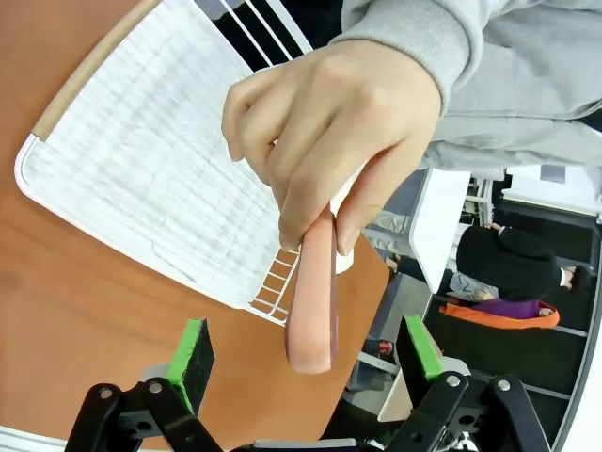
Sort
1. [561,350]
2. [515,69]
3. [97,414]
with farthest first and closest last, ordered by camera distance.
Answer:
[561,350]
[515,69]
[97,414]

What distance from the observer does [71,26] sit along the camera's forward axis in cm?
26.9

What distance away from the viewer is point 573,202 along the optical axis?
154.70 inches

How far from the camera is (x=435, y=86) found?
0.608 ft

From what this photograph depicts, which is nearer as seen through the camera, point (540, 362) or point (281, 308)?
point (281, 308)

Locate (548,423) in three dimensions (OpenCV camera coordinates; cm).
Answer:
(301.5, 231.8, 284.2)

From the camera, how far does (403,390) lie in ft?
5.783

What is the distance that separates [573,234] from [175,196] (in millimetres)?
5441

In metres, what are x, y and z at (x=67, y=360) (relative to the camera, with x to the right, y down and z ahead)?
(-0.289, 0.160, 0.333)

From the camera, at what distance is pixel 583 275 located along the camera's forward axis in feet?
5.276

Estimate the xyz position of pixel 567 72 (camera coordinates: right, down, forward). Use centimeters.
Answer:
(40.1, -23.7, 35.5)

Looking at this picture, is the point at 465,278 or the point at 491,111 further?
the point at 465,278

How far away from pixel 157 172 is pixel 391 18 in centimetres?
33.5

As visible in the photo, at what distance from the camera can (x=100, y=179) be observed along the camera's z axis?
1.143 ft

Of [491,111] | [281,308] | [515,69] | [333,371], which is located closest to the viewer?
[515,69]

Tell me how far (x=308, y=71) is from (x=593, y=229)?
5632 mm

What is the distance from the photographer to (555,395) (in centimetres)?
297.9

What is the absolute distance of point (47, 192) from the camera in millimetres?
298

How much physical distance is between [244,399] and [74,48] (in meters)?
0.642

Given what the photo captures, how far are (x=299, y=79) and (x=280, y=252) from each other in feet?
1.523

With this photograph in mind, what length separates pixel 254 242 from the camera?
0.566m

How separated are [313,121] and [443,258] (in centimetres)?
144.4

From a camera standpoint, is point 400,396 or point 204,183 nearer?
point 204,183
